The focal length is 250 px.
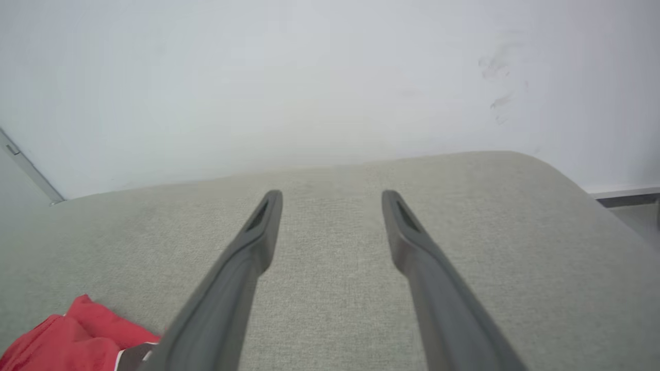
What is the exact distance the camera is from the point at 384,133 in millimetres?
632

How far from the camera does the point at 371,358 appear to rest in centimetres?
20.2

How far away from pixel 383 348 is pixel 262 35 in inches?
23.06

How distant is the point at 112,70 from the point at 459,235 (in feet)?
2.68

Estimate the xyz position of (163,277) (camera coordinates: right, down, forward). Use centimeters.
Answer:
(-20.4, 11.8, 30.3)

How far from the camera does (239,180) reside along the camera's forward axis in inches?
19.71

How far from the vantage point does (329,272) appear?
27.1 centimetres

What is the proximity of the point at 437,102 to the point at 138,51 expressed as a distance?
27.77 inches

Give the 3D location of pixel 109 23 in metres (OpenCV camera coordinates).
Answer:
(-0.490, -0.354, 0.534)

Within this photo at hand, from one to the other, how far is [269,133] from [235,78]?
15.1 centimetres

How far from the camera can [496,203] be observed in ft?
1.06

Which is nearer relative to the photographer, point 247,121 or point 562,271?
point 562,271

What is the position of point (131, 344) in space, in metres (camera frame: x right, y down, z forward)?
(-0.195, 0.161, 0.236)

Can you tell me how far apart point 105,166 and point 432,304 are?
40.02 inches

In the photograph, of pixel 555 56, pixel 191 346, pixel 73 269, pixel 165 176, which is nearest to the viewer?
pixel 191 346

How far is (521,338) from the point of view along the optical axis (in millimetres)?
196

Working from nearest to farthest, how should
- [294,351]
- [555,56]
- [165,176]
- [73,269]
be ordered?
[294,351]
[73,269]
[555,56]
[165,176]

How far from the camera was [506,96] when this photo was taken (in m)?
0.56

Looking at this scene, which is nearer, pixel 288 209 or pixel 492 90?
pixel 288 209

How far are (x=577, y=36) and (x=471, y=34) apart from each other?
21.9 centimetres

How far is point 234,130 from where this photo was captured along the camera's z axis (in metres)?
0.66

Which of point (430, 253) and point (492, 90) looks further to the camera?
point (492, 90)

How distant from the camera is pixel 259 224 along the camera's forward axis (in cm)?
8.7
